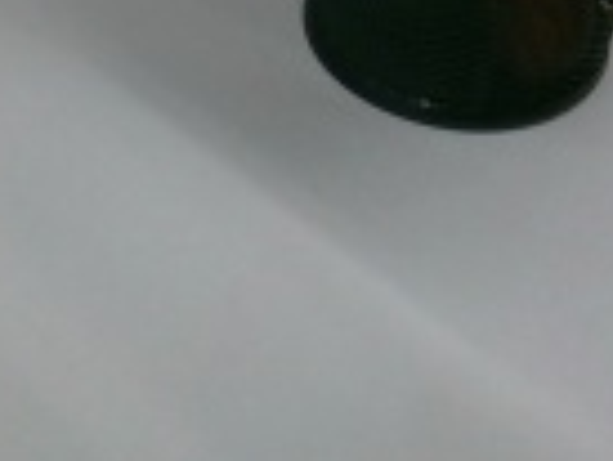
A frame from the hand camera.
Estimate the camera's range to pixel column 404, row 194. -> 24.5 cm
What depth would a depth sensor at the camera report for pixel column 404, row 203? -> 24.3 cm
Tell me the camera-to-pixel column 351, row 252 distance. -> 23.2 cm
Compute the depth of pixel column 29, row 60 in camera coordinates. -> 26.0 cm
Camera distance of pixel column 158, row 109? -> 25.4 cm
